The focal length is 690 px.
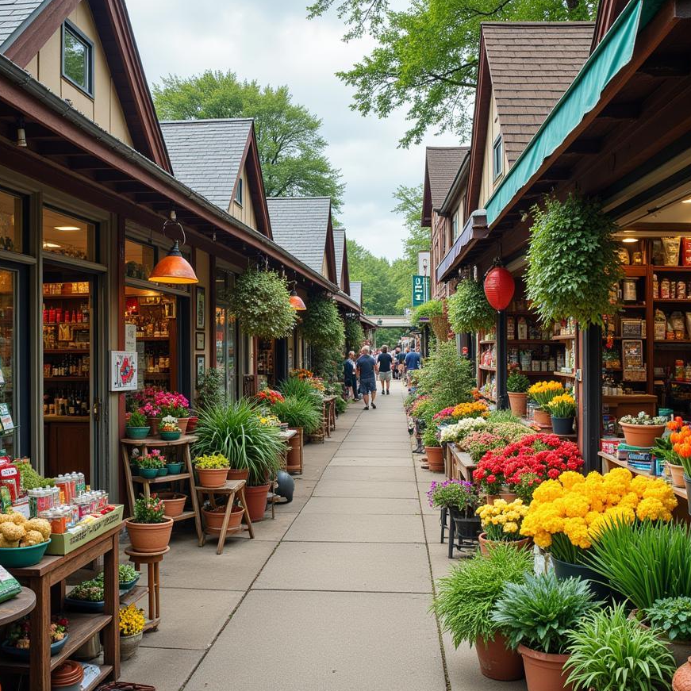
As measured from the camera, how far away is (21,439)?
17.1 feet

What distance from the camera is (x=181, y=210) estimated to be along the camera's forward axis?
296 inches

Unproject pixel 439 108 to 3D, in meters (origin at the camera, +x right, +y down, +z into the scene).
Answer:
(2.81, -7.14, 20.90)

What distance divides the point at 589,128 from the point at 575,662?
3.46 meters

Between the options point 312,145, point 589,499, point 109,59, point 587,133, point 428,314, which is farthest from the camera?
point 312,145

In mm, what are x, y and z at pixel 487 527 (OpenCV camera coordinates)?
(1083, 1394, 5277)

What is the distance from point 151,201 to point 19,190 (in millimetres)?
1891

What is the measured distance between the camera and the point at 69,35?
289 inches

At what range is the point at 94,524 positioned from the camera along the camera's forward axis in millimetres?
3783

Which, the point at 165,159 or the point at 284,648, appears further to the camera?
the point at 165,159

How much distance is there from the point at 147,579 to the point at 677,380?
6041 millimetres

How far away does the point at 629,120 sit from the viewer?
4532 millimetres

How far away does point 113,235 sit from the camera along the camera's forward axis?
22.0 ft

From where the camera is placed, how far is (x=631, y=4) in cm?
294

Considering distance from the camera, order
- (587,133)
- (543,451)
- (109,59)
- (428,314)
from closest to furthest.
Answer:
1. (587,133)
2. (543,451)
3. (109,59)
4. (428,314)

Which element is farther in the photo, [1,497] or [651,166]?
[651,166]

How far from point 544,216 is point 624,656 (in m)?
3.47

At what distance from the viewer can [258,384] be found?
13.2 metres

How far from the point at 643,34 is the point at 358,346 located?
76.8 ft

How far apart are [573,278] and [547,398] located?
2.50 meters

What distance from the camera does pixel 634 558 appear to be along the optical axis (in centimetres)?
352

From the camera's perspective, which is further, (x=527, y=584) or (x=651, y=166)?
(x=651, y=166)

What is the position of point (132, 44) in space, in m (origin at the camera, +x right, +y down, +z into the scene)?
(-2.60, -3.68, 8.40)
